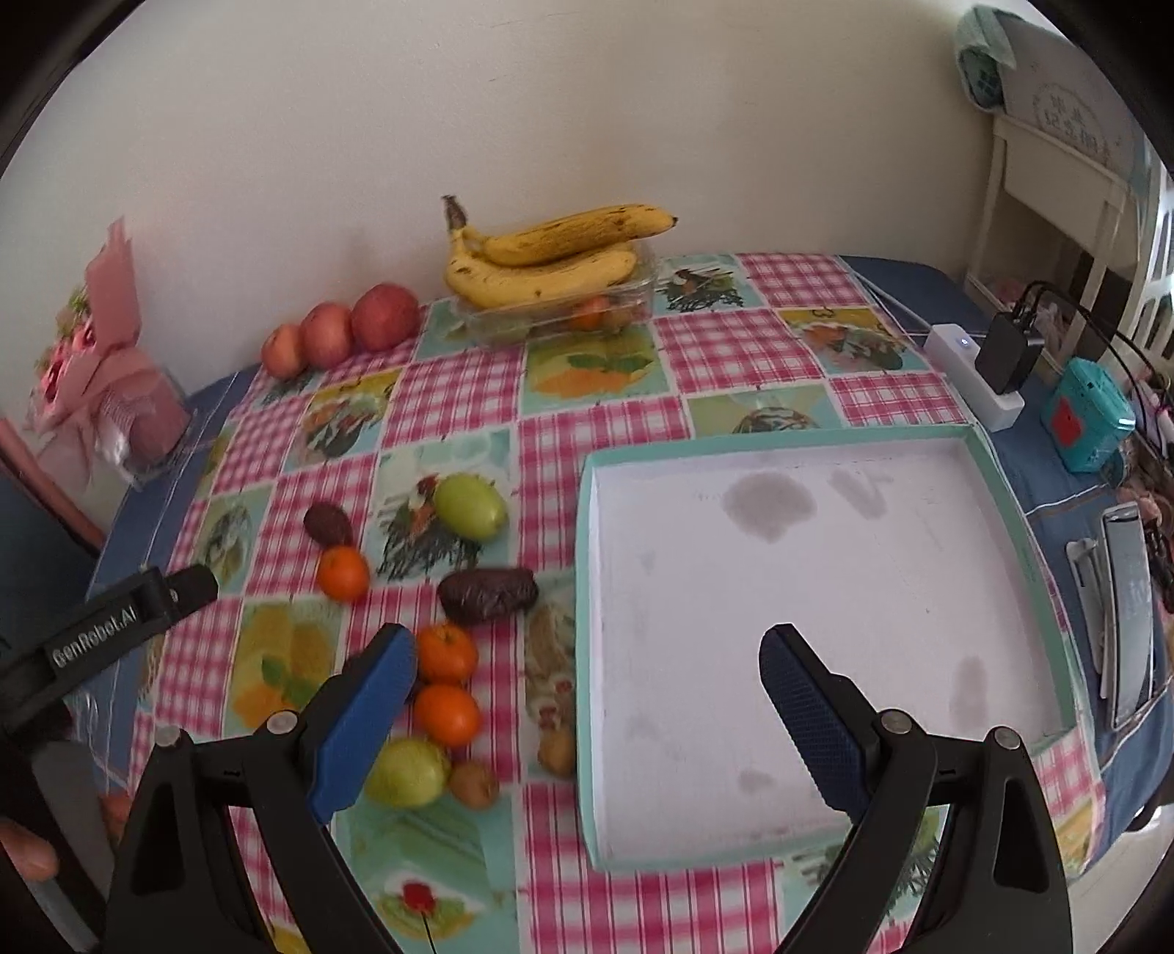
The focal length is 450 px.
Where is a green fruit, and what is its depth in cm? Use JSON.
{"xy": [470, 507], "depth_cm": 25.9}
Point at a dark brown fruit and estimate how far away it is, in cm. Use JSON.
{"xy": [489, 595], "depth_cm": 22.9}
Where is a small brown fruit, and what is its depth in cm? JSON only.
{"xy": [474, 784], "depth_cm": 17.8}
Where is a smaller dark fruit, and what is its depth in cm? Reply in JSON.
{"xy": [329, 524], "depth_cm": 28.1}
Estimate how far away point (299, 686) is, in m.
0.237
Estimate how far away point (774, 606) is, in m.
0.224
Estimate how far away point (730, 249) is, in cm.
44.3
